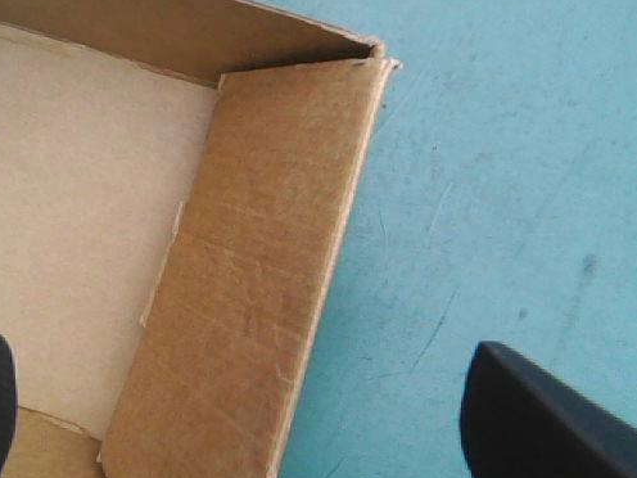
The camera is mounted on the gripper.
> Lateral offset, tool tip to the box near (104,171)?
Left 6.1 cm
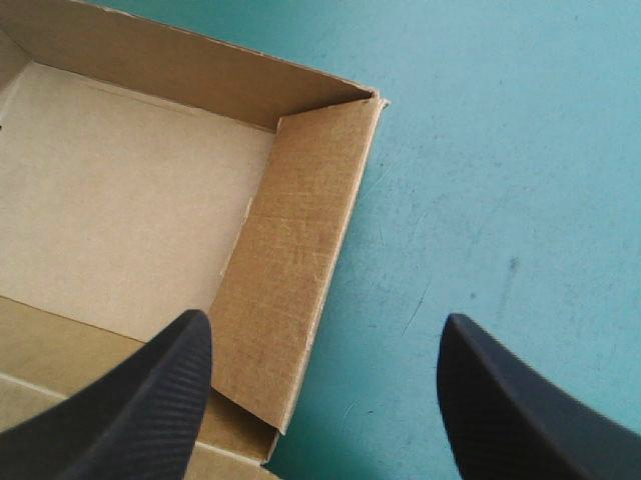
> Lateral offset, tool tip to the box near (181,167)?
Left 10.3 cm
